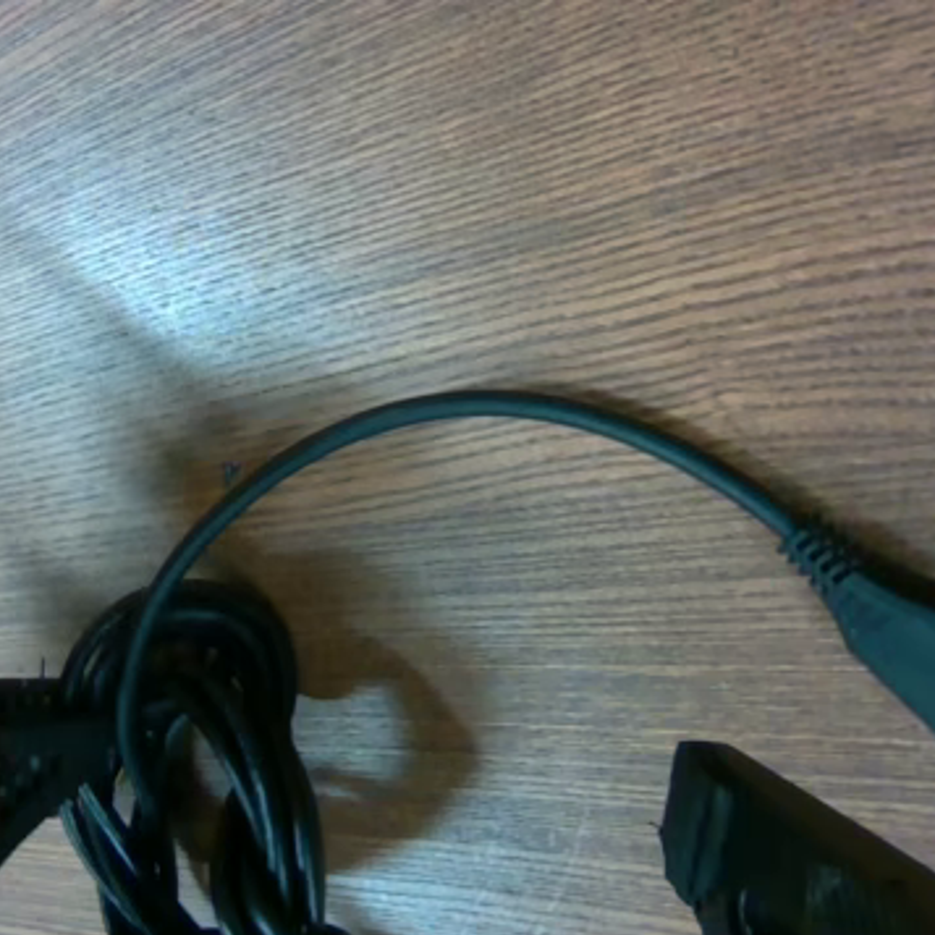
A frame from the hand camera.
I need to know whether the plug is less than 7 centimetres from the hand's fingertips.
no

